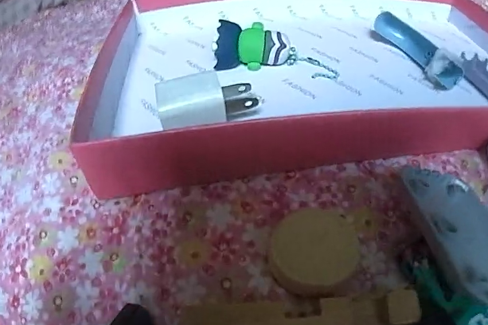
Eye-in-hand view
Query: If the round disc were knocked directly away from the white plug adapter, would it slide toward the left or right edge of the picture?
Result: Right.
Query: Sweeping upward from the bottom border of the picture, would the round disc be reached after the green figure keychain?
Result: No.
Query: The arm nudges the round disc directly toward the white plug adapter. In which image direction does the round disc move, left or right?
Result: Left.
